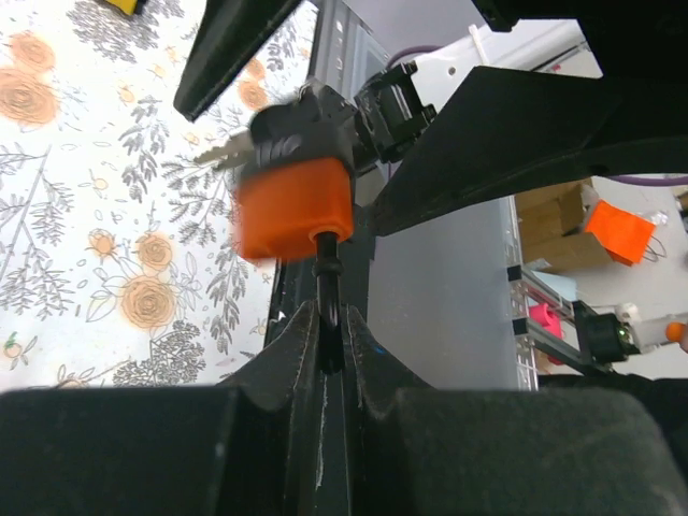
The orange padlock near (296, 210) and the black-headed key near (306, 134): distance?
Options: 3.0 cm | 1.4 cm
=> 3.0 cm
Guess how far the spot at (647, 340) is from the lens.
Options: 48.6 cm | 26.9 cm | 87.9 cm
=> 87.9 cm
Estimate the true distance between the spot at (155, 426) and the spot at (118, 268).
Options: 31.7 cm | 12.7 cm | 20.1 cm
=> 31.7 cm
